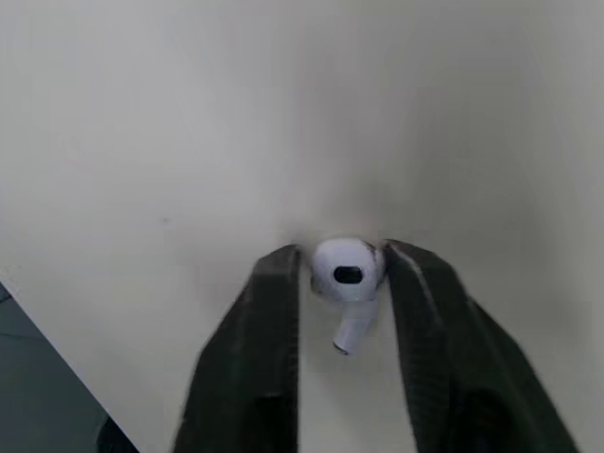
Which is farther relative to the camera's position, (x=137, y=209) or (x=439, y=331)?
(x=137, y=209)

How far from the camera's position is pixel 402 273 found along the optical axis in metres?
0.083

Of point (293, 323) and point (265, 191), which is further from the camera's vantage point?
point (265, 191)

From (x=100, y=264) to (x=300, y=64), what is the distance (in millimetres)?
70

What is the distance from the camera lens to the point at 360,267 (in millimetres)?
93

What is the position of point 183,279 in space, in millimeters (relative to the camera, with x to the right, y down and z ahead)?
(-30, 13, 109)

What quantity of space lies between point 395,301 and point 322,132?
3.8 cm

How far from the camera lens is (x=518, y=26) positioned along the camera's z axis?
8.0 cm

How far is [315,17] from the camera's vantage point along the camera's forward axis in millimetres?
83

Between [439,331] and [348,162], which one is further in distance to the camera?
[348,162]

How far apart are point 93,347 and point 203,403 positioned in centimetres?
7.3

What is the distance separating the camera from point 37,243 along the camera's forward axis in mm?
109

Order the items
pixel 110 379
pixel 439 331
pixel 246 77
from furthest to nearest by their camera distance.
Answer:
pixel 110 379
pixel 246 77
pixel 439 331

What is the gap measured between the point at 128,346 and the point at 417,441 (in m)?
0.081

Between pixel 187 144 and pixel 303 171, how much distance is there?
0.026m

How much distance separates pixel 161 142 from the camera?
0.095m

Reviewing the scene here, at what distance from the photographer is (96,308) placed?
0.379 feet

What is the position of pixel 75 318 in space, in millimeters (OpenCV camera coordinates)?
(-61, 25, 117)

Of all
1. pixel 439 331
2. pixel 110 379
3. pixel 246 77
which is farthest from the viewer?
pixel 110 379

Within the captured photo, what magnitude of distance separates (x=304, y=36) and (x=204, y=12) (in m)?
0.020

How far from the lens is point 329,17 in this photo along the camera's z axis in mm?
82

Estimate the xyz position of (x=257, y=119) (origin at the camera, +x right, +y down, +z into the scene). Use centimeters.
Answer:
(-0.9, -2.3, 9.1)

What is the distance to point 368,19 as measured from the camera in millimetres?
82
